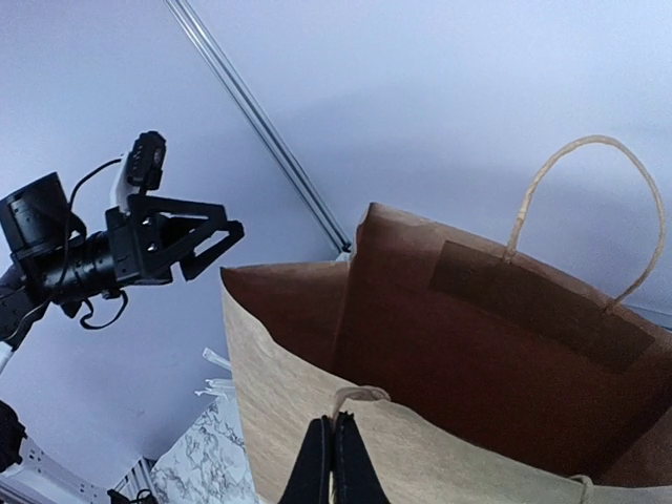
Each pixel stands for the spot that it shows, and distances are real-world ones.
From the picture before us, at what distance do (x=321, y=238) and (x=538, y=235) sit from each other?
544 mm

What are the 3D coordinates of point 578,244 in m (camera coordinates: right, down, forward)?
(0.347, -0.007, 0.419)

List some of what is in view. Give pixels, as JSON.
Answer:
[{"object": "open bag", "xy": [473, 358]}]

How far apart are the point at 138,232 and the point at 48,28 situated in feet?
1.914

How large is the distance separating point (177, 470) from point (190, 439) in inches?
3.04

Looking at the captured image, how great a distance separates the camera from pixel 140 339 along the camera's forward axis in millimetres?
660

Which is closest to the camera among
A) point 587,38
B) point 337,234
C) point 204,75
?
point 587,38

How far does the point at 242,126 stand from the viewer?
735 mm

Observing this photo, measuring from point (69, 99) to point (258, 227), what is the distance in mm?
486

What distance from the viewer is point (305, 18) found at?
1.495 feet

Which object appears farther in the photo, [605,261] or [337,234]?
[337,234]

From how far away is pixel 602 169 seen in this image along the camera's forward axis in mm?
320

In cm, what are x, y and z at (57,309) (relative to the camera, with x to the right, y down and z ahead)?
(-51.1, 11.4, 54.9)

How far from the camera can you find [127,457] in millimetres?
653

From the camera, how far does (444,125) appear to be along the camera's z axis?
0.449 metres

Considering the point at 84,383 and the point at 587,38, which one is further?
the point at 84,383

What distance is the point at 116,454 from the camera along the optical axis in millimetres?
635

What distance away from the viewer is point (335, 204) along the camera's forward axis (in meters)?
0.825
